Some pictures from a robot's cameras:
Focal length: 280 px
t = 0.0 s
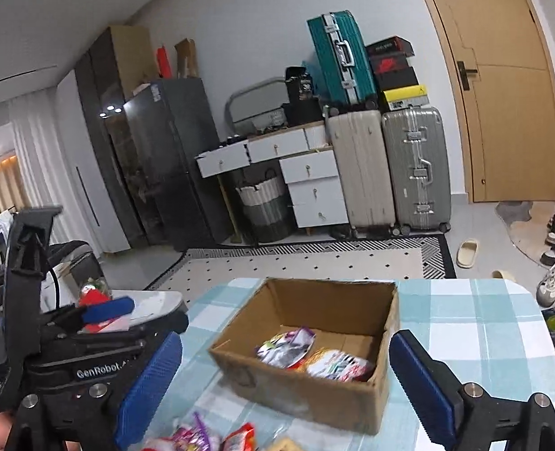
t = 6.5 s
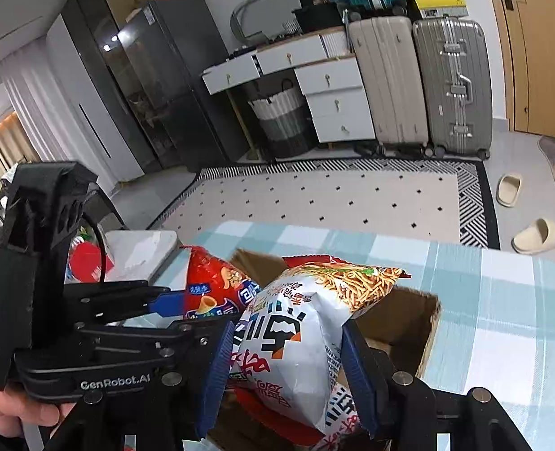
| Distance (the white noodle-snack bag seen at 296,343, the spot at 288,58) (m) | 1.69 |
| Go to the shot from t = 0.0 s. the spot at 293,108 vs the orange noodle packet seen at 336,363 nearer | orange noodle packet seen at 336,363 |
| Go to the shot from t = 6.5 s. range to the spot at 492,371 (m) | 0.19 |
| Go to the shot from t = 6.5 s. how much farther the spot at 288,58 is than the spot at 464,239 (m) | 0.52 |
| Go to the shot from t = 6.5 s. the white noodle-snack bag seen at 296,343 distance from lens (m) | 0.10 |
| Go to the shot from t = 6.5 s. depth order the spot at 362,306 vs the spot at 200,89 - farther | spot at 200,89 |
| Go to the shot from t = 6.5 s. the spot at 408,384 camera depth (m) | 0.07 |
